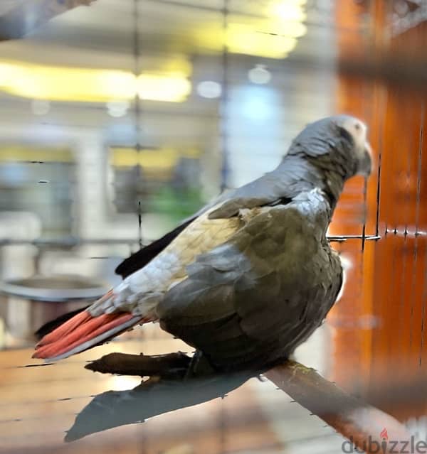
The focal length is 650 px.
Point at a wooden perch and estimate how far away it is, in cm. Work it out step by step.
Pixel: (142, 364)
Edge pixels: (86, 364), (188, 365)
Span in the image = sqrt((188 - 86)^2 + (365 - 364)^2) = 102 px
Physical span ≈ 7.5 cm
Distance = focal length * physical span / span in the image = 650 * 7.5 / 102 = 47.8 cm
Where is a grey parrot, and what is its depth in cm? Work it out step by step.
Pixel: (238, 263)
Edge pixels: (50, 359), (369, 169)
Span in the image = sqrt((369 - 50)^2 + (359 - 169)^2) = 371 px
Physical span ≈ 25.5 cm
Distance = focal length * physical span / span in the image = 650 * 25.5 / 371 = 44.7 cm
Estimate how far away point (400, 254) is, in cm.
63.3
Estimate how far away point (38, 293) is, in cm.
47.8
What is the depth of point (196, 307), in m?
0.422
